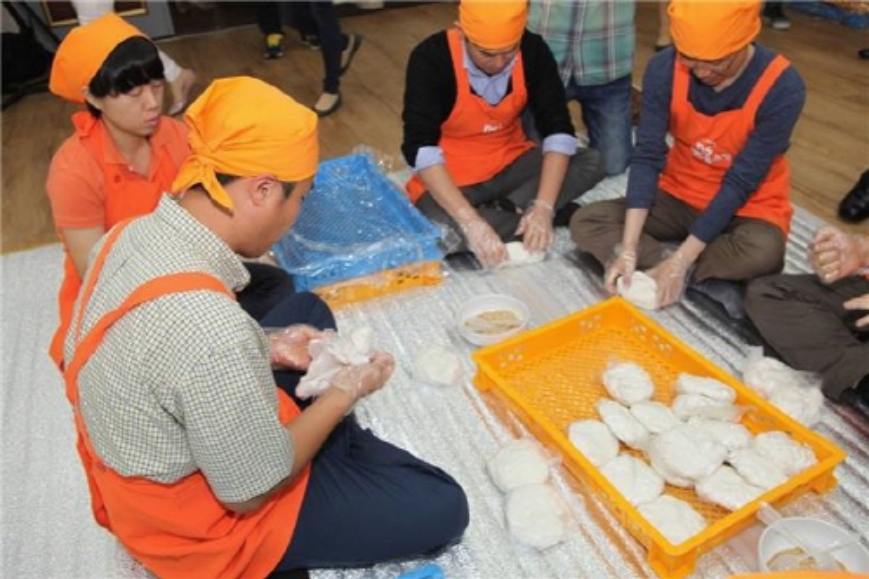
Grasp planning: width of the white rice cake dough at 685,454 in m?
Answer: 0.15
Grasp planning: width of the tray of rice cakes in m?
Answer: 0.35
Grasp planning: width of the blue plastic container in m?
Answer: 0.38
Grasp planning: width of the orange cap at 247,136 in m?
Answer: 0.20
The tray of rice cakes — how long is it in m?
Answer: 0.70
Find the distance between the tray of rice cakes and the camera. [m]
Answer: 2.20
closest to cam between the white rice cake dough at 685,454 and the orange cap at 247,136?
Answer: orange cap
